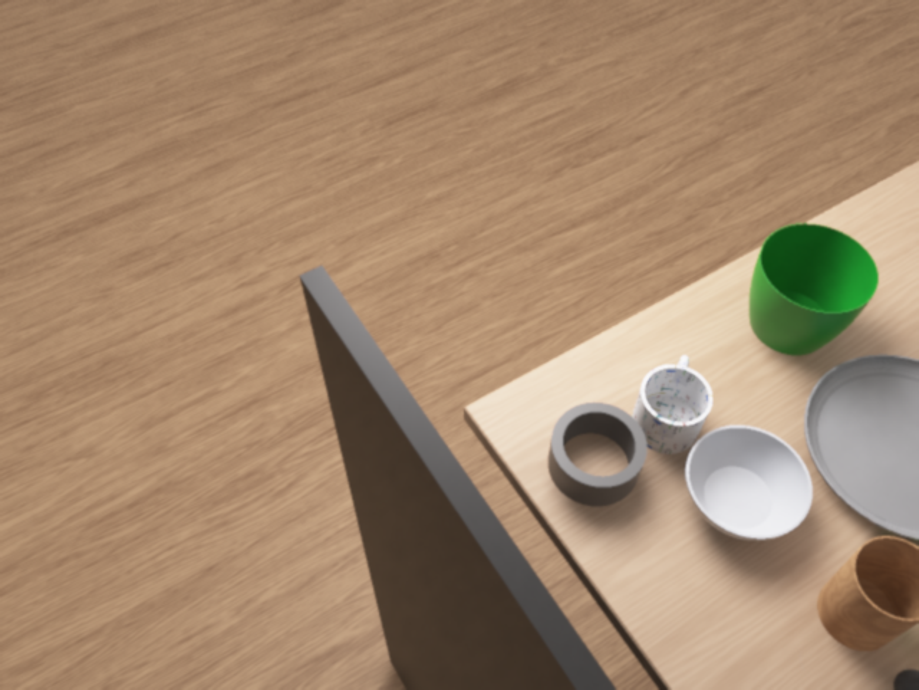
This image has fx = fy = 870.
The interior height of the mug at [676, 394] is 0.057 m.
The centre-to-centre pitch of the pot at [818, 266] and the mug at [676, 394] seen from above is 0.219 m.
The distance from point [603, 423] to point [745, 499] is 0.168 m.
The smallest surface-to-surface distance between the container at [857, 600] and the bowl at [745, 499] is 0.054 m.
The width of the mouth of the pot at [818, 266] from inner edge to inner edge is 0.127 m.
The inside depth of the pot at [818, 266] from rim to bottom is 0.103 m.
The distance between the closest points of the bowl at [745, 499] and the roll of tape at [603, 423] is 0.042 m.
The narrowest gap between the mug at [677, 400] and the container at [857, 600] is 0.190 m.
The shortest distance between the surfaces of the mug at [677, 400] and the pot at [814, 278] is 0.104 m.
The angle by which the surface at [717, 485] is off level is 0 deg.
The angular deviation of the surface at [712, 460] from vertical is 43 deg.
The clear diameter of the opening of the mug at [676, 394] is 0.069 m.
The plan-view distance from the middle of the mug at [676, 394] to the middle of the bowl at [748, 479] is 0.111 m.
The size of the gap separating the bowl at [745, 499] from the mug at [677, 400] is 0.010 m.
